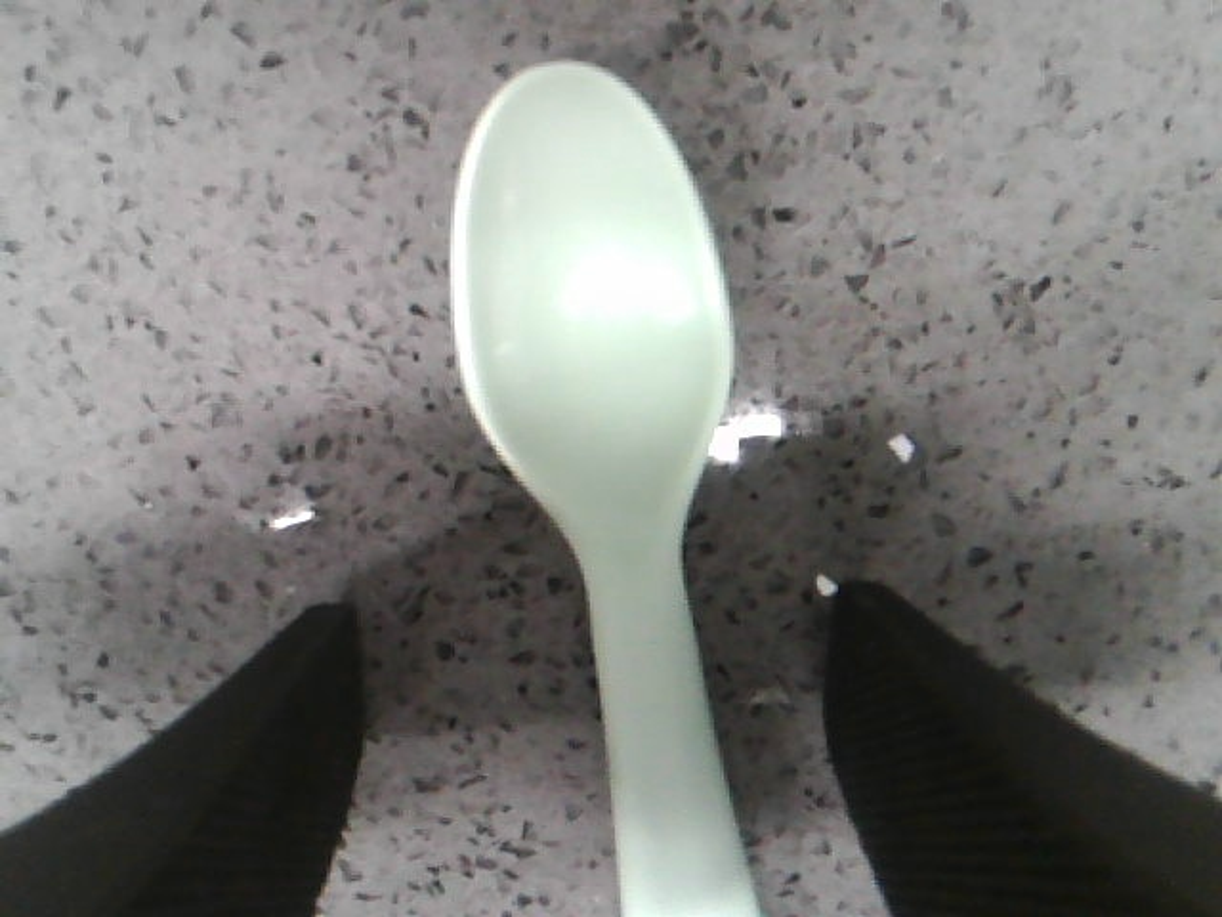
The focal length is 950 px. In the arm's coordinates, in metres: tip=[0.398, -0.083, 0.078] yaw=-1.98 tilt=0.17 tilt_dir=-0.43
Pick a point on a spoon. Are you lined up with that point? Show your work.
Spoon: at (592, 314)
Where the gripper would land: (589, 648)
Offset right in the image ≈ 0.000 m
Offset up in the image ≈ 0.043 m
Image right, in the arm's axes = (cos(yaw), sin(yaw)) = (cos(-1.98), sin(-1.98)) = (-0.398, -0.917)
Image up, in the arm's axes = (-sin(yaw), cos(yaw)) = (0.917, -0.398)
Move = offset right * image right + offset up * image up = 0.000 * (-0.398, -0.917) + 0.043 * (0.917, -0.398) = (0.039, -0.017) m
Target = tip + move = (0.398, -0.083) + (0.039, -0.017) = (0.437, -0.100) m
Length of the move = sqrt(0.039^2 + (-0.017)^2) = 0.043 m
Lined up (within 0.02 m)? 0.043 >= 0.02, so no
